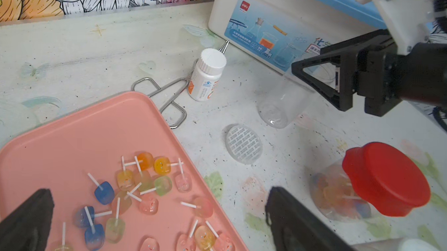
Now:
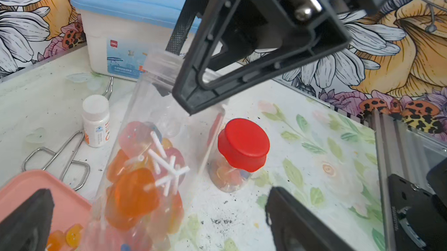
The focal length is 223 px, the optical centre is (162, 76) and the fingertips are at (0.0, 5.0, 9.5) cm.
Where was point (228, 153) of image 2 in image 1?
[358, 177]
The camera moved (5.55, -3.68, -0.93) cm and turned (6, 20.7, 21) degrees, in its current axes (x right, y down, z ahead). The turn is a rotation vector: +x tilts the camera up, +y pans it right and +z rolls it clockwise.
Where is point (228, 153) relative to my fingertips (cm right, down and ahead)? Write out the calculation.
In image 1: (358, 177)
Lens distortion: small
With the camera's turn undone = (358, 177) rotated by (-6, -20.7, -21) degrees = (271, 129)
Parallax in x = 271 − 228 = 43 px
Pixels from centre = 271 − 162 = 109 px
Depth = (focal length × move right − pixels from centre × move ahead) / parallax = (223 × 5.55 − 109 × (-0.93)) / 43 = (1237.65 − (-101.37)) / 43 = 1339.02 / 43 = 31.1 cm
Right of the camera ≈ 9.3 cm
Down from the camera ≈ 10.2 cm
Offset = (right, down, depth) − fingertips = (9.3, 10.2, 31.1) − (0.0, 5.0, 9.5) = (9.3, 5.2, 21.6) cm
If I closed now, would that point be between the fingertips? no
